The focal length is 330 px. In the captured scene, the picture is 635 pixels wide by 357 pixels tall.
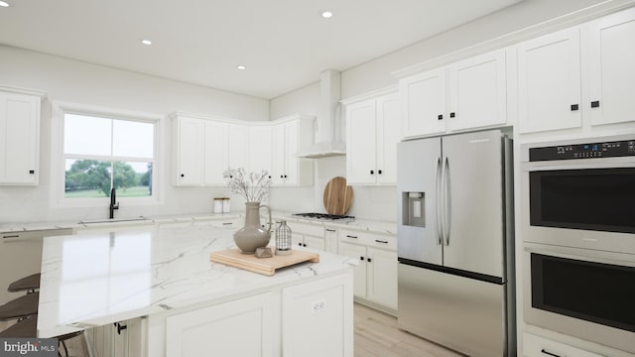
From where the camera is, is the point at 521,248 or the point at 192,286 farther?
the point at 521,248

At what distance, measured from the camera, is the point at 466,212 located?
2553 mm

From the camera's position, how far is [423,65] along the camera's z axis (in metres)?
3.00

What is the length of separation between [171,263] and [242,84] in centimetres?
406

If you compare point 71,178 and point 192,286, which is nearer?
point 192,286

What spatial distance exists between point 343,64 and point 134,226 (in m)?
3.41

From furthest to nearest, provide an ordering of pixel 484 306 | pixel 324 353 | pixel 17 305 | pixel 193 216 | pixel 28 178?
pixel 193 216, pixel 28 178, pixel 484 306, pixel 17 305, pixel 324 353

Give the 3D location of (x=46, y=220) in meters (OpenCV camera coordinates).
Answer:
(-3.35, 0.52, 4.11)

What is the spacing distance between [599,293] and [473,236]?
0.77 metres

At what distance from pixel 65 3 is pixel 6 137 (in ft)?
5.74

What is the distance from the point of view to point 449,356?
2.60 meters

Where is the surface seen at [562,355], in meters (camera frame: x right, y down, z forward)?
(1.56, 1.13, 2.12)

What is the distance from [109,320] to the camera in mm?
1104

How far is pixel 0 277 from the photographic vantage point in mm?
3404

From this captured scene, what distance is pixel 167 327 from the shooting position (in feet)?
4.03

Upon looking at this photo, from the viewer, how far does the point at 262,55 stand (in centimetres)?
416

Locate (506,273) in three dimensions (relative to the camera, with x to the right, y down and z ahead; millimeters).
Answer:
(1368, 686, 2408)

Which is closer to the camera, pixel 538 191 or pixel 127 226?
pixel 538 191

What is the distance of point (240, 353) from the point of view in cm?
141

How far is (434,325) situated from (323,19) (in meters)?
2.97

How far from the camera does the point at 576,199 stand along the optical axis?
81.5 inches

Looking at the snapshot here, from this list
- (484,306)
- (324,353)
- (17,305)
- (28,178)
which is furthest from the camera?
(28,178)

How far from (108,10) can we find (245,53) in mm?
1456
